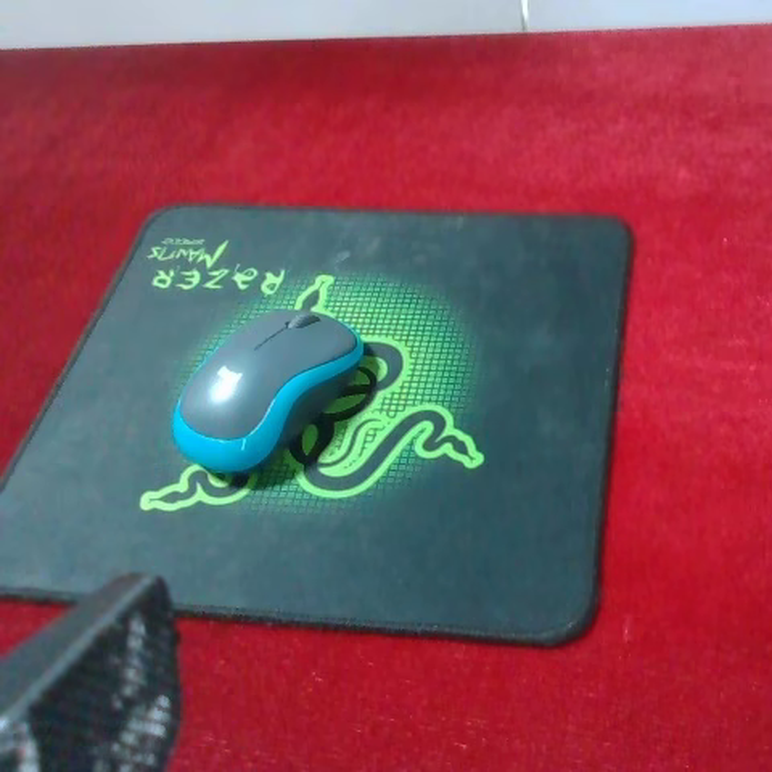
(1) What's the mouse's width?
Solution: 49 mm
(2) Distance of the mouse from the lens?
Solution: 408 mm
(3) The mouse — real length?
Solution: 86 mm
